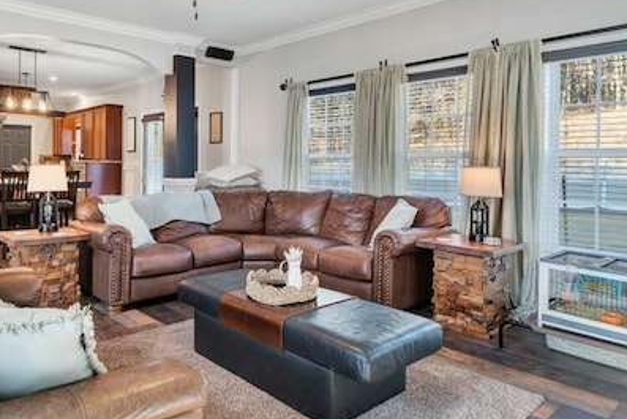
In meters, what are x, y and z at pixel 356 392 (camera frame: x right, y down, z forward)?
(0.19, 0.86, 2.42)

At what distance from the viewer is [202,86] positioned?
7221mm

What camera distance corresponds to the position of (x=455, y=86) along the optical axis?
4483 mm

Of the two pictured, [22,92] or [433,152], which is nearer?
[433,152]

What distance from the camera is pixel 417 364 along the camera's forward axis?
3082 millimetres

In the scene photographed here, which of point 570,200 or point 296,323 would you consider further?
point 570,200

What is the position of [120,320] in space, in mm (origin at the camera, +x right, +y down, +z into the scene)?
(-1491, 842, 3708)

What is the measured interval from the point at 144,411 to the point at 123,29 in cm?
503

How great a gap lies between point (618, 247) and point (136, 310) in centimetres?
368

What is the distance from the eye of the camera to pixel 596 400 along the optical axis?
108 inches

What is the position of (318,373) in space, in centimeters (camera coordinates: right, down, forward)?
(1, 76, 235)

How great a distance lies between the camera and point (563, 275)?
350cm

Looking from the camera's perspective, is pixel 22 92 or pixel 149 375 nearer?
pixel 149 375

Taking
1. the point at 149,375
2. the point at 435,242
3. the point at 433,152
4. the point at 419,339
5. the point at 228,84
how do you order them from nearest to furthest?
1. the point at 149,375
2. the point at 419,339
3. the point at 435,242
4. the point at 433,152
5. the point at 228,84

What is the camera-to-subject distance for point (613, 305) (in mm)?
3310

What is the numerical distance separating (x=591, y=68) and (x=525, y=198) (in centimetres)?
107

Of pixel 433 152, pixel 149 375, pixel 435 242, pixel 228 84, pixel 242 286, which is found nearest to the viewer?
pixel 149 375

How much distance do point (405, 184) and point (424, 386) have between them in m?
2.43

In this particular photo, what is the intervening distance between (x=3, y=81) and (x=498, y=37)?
8713 mm

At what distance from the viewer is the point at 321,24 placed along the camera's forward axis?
531 centimetres

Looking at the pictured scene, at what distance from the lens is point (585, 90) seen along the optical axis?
3.76 m

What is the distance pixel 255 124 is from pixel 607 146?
4.01 meters

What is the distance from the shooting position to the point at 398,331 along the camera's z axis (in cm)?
235
